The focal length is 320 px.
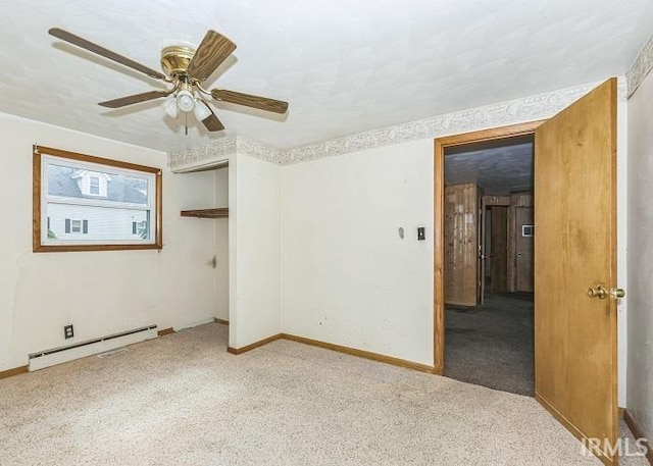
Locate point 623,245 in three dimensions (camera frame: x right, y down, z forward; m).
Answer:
(1.96, 0.08, 2.10)

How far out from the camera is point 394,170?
3045 millimetres

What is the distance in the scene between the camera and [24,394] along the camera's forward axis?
245 centimetres

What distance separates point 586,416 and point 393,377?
51.1 inches

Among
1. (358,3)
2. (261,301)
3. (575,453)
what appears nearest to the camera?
(358,3)

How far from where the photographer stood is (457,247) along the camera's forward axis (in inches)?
236

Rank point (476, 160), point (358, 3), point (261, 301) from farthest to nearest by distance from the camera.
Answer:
point (476, 160) → point (261, 301) → point (358, 3)

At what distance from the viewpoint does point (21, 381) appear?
2656 millimetres

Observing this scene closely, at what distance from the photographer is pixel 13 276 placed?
9.23ft

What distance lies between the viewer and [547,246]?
2.23 metres

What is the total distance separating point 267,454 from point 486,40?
256 cm

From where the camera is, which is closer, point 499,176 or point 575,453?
point 575,453

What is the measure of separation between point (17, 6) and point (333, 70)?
1.56 meters

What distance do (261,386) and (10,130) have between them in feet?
10.2

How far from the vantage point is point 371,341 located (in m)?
3.18

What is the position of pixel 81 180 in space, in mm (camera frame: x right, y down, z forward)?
(-2508, -532, 3256)

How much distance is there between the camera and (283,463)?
1.70 metres

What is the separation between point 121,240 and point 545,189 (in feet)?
13.5

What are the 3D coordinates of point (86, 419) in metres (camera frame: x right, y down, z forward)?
(-1.58, 1.23, 2.09)

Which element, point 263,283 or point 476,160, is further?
point 476,160

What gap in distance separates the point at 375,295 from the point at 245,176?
6.03ft

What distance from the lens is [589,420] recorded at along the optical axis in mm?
1812

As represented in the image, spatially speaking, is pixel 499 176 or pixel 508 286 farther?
pixel 508 286
